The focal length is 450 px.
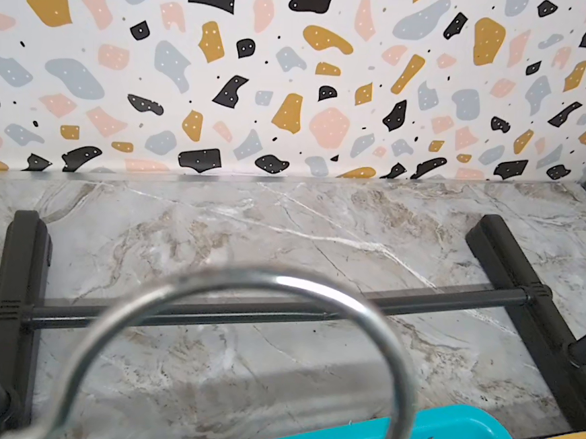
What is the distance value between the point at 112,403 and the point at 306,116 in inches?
14.79

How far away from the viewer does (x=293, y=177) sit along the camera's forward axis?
0.635m

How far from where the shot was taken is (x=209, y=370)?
0.413 meters

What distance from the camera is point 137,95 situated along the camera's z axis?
49.9 cm

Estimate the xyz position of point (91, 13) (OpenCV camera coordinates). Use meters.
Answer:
(-0.191, -0.179, 0.430)

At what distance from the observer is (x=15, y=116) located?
1.546ft

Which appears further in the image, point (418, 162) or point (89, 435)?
point (418, 162)

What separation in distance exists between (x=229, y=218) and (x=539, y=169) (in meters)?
0.511

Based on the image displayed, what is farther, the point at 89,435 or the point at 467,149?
the point at 467,149

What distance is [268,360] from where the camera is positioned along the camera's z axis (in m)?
0.437

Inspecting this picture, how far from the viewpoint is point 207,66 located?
0.498m

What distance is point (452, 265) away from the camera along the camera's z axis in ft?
1.963

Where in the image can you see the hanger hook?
(247, 279)

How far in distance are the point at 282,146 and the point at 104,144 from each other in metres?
0.219

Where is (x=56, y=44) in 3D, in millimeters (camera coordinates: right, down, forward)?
(-231, -157, 438)

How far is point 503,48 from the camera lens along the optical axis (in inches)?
22.91

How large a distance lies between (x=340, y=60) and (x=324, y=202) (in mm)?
169

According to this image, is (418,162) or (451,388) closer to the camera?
(451,388)
